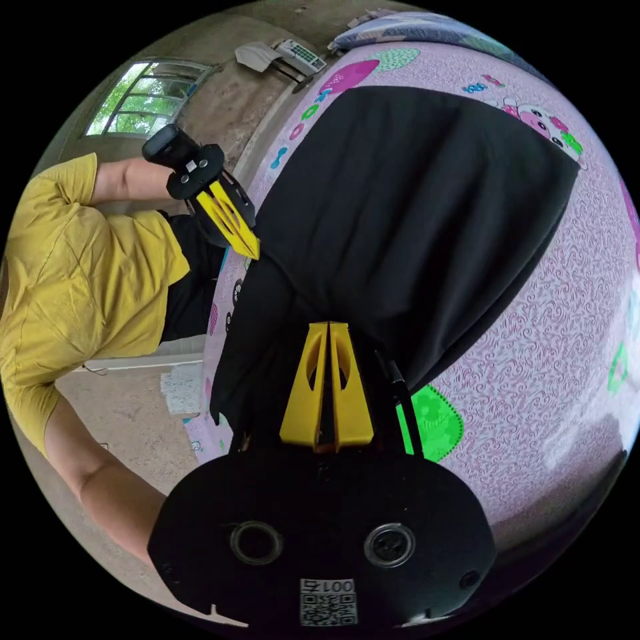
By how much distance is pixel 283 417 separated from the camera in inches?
2.60

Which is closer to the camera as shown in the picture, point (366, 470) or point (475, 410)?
point (366, 470)

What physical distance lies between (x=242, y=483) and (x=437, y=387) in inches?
5.80

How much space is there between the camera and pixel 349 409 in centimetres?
6.8

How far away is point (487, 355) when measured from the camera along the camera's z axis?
10.4 centimetres

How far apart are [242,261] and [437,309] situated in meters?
0.348

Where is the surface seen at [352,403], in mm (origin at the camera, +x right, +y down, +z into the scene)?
(12, 30, 70)

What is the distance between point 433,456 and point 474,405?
2.38 inches

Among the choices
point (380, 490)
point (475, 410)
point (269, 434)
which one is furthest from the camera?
point (475, 410)

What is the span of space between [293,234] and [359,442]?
0.205m

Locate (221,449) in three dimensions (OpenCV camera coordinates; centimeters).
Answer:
(-35.3, 43.2, 52.1)

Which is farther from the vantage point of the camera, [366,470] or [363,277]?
[363,277]

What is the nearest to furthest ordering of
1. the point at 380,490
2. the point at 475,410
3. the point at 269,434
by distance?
the point at 380,490 < the point at 269,434 < the point at 475,410

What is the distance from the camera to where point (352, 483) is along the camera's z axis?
0.041 metres

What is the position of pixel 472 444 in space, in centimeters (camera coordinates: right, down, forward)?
(12.4, 9.6, 10.5)

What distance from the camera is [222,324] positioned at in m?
0.418

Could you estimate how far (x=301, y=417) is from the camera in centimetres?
6.6

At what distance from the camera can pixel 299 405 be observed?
70 millimetres

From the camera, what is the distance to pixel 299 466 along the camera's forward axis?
46 millimetres

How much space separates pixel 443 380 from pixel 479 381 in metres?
0.029

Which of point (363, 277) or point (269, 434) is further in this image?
point (363, 277)

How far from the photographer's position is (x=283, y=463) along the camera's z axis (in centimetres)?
4.6
